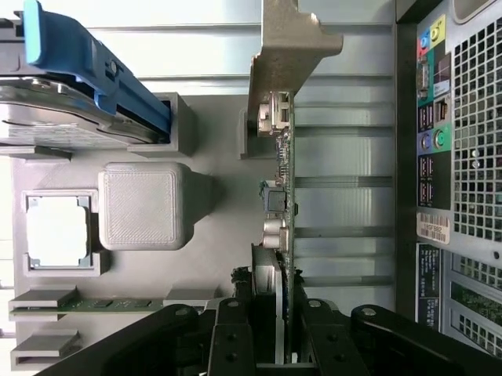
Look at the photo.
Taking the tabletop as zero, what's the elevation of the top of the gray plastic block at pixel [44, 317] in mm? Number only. 36
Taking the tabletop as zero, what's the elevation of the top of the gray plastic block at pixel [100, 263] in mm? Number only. 23
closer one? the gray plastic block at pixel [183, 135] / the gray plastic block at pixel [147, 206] gray plastic block at pixel [147, 206]
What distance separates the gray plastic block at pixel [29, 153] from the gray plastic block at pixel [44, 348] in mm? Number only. 139
